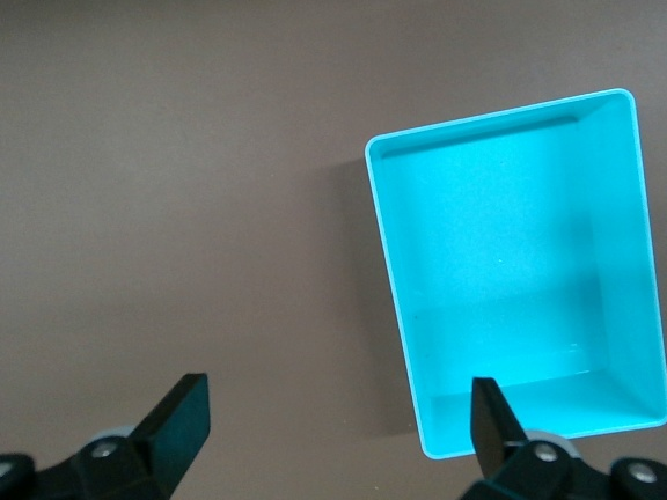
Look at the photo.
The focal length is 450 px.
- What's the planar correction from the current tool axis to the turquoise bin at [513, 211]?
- The gripper should go 17.3 centimetres to the right and 3.4 centimetres up.
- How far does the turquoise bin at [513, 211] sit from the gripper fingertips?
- Something like 39.0 centimetres.
